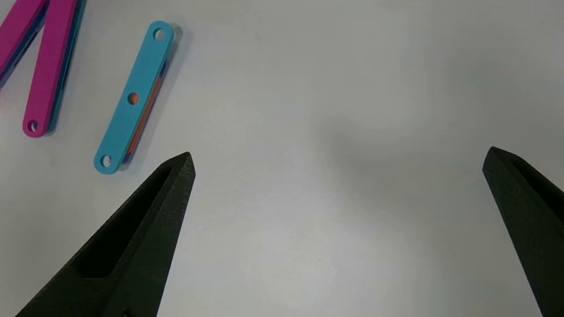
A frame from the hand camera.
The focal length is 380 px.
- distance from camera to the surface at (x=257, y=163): 10.7 inches
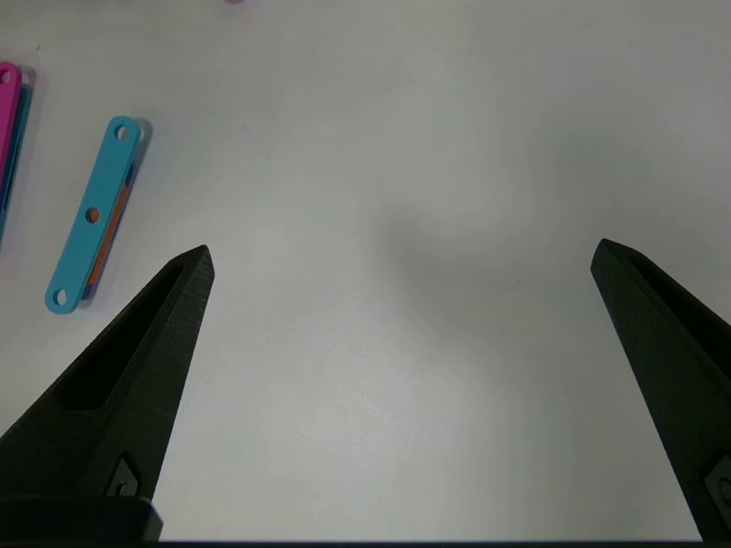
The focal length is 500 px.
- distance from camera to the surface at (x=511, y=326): 9.8 inches
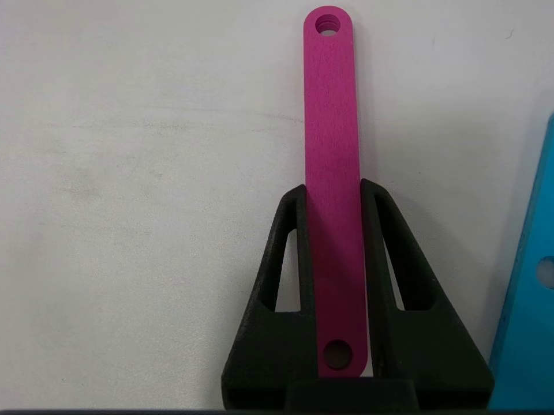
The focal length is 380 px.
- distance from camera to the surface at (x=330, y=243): 4.7 inches
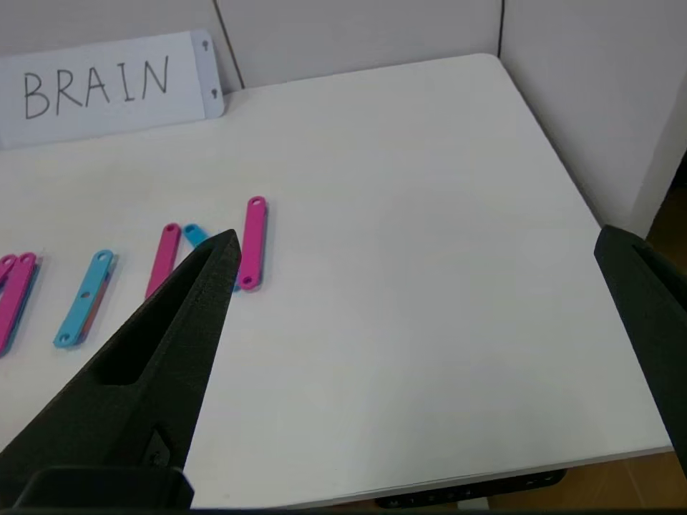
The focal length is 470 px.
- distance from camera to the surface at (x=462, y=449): 12.7 inches
